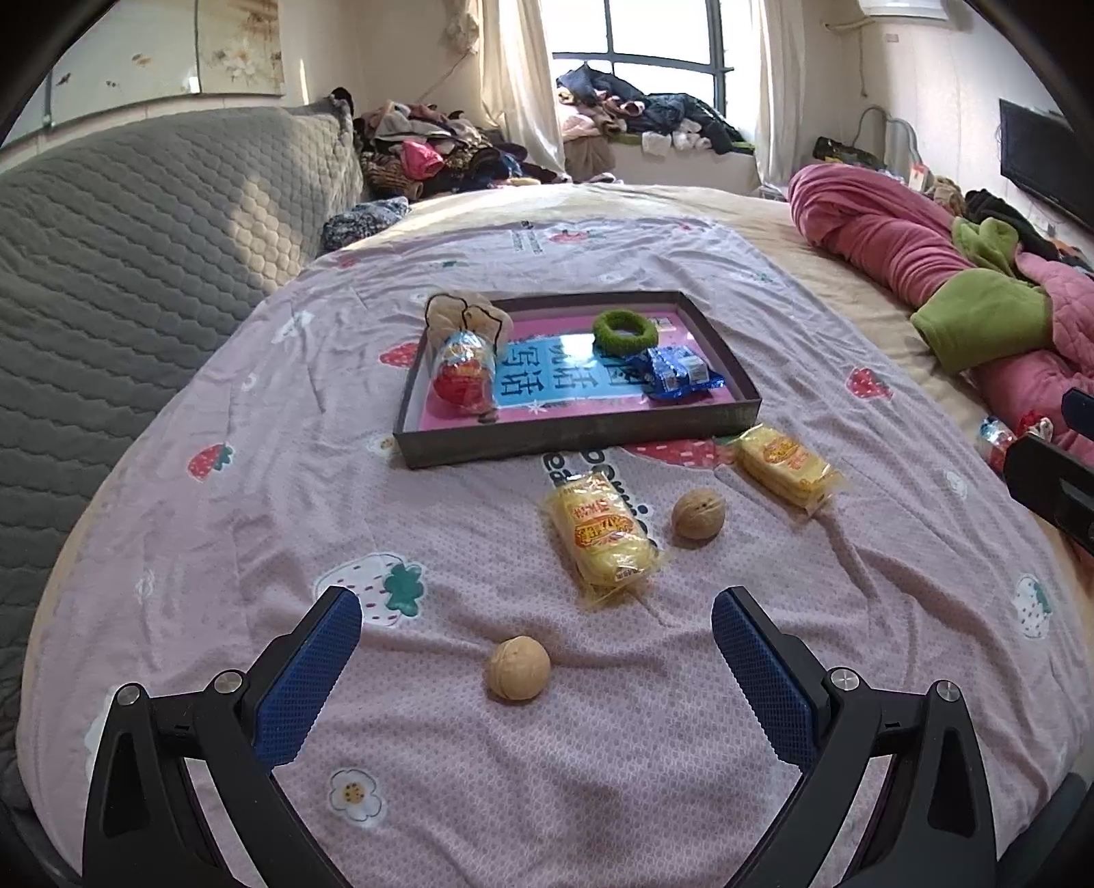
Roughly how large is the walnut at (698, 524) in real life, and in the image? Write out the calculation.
True size ≈ 3.5 cm
Opposite edges: (698, 488), (698, 544)
Size in pixels = 544 - 488 = 56 px
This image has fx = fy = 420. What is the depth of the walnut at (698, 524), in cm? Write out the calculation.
Depth = focal length × true size / size in pixels = 420 × 3.5 / 56 = 26.2 cm
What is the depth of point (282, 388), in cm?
43.2
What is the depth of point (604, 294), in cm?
47.3
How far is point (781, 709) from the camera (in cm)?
6.6
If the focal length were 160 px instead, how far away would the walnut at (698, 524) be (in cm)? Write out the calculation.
Depth = focal length × true size / size in pixels = 160 × 3.5 / 56 = 10.0 cm
